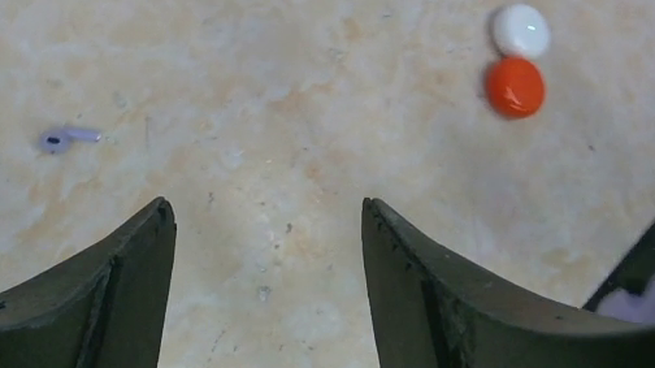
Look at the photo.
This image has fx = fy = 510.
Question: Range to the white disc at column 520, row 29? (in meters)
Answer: 0.405 m.

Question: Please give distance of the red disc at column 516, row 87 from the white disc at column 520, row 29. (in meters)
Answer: 0.052 m.

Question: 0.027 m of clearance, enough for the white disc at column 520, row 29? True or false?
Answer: False.

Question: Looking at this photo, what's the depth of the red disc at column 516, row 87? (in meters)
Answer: 0.389 m.

